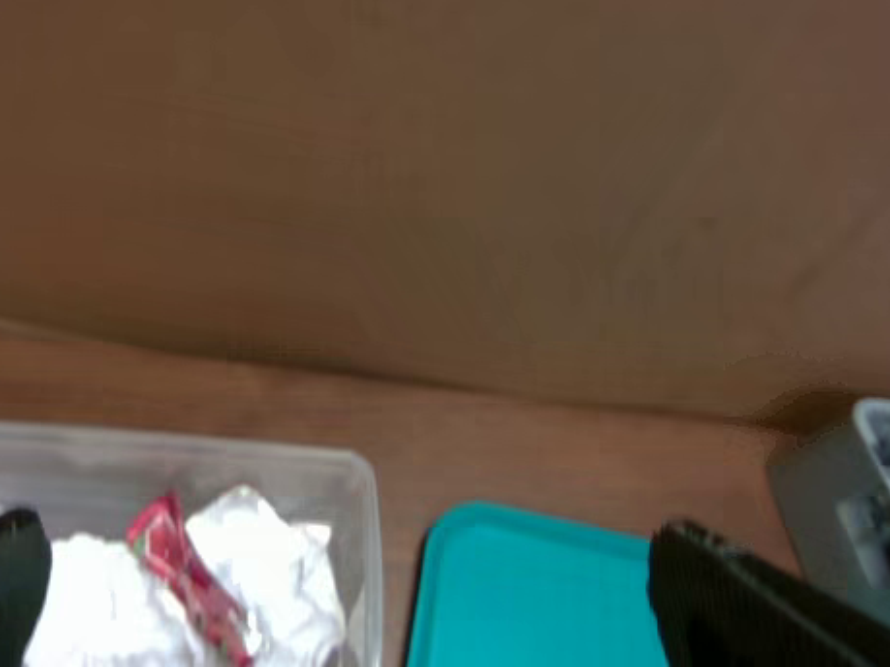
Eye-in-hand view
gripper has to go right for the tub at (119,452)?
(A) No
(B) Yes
(A) No
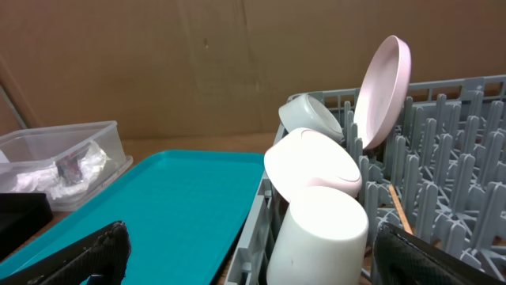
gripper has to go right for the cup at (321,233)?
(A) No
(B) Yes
(B) Yes
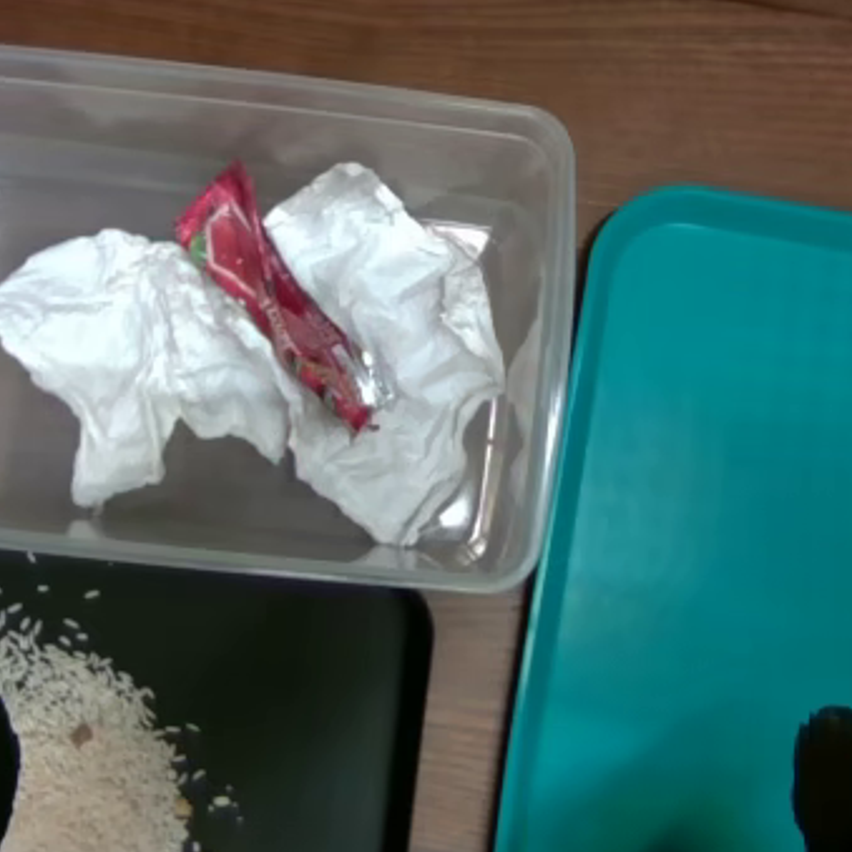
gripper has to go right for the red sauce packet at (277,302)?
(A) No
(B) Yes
(A) No
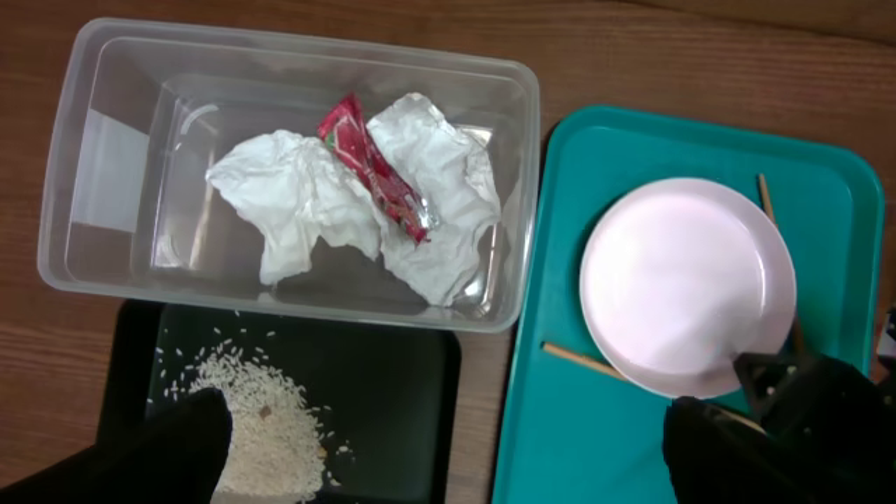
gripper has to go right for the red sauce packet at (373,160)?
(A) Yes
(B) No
(B) No
